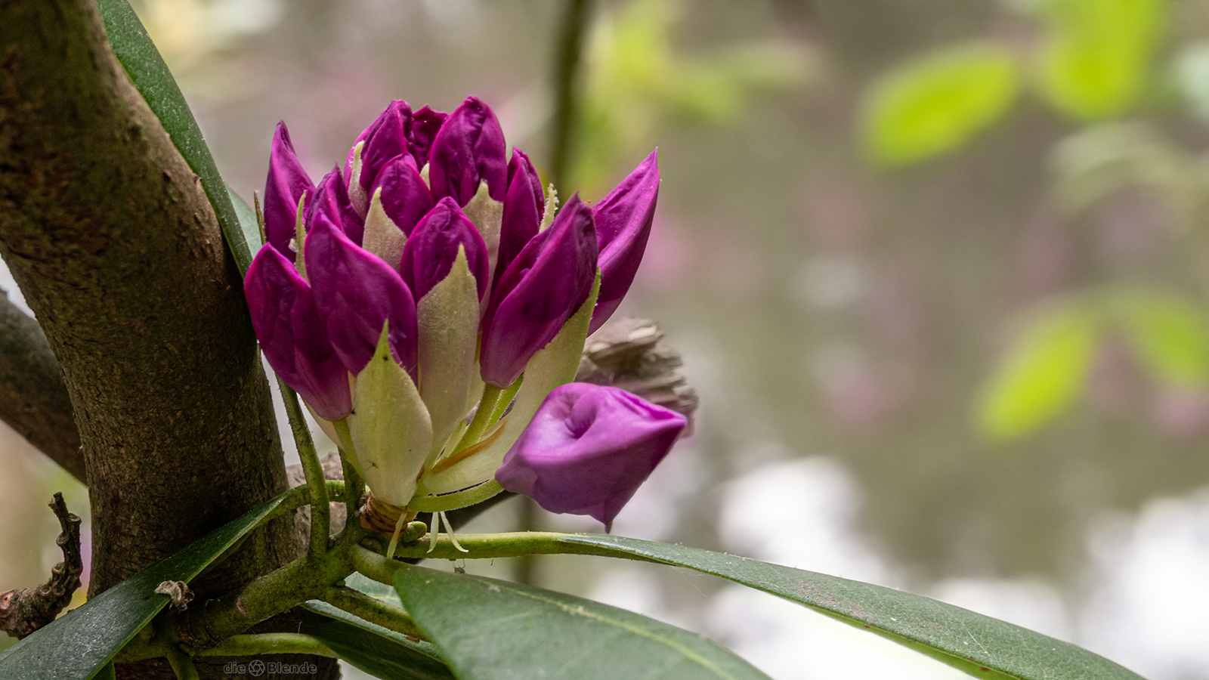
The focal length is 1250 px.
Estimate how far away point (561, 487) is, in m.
0.172
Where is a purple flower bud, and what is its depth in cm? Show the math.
Location: (538, 293)
Edge pixels: (485, 380), (586, 206)
Span in the image = sqrt((586 - 485)**2 + (380 - 206)**2) = 201 px
Physical span ~ 2.9 cm
Depth = focal length * physical span / span in the image = 1250 * 2.9 / 201 = 18.0 cm
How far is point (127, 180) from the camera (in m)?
0.165
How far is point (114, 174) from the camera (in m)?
0.162
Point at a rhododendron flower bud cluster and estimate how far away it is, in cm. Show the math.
Location: (455, 315)
Edge pixels: (281, 126), (626, 500)
Span in the image = sqrt((626 - 281)**2 + (500 - 126)**2) = 509 px
Physical span ~ 7.4 cm
Depth = focal length * physical span / span in the image = 1250 * 7.4 / 509 = 18.2 cm
